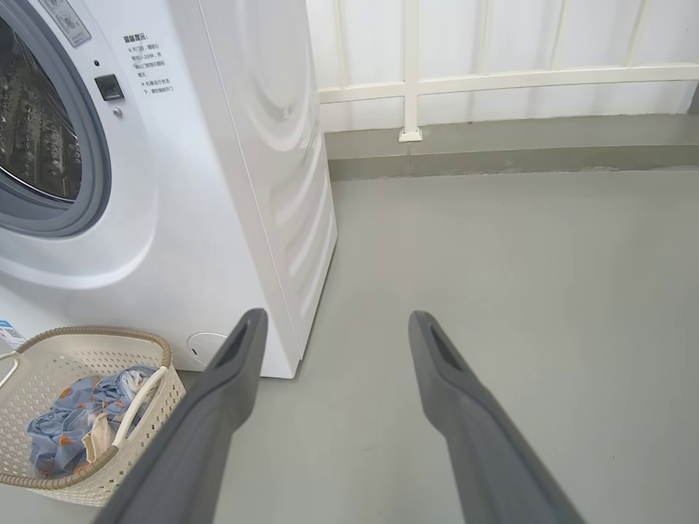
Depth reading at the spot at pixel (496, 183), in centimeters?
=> around 103.3 cm
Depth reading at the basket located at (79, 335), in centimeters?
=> around 54.0 cm
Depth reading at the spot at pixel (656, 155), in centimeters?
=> around 97.6 cm
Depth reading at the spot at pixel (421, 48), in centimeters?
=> around 101.8 cm
